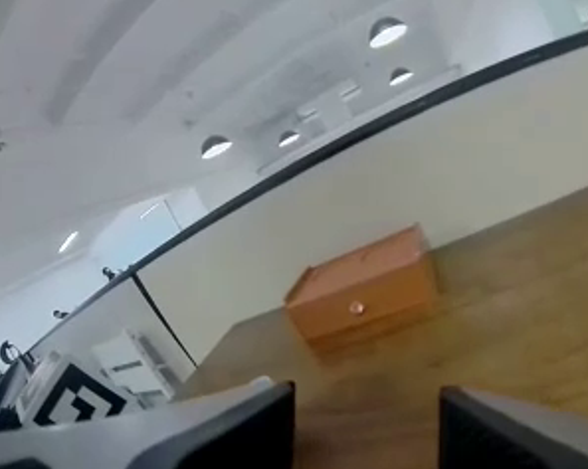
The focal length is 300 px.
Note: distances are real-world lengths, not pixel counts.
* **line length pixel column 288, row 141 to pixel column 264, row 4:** 110.2 inches
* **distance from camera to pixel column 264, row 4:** 133.7 inches
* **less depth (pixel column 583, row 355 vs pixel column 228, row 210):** pixel column 583, row 355
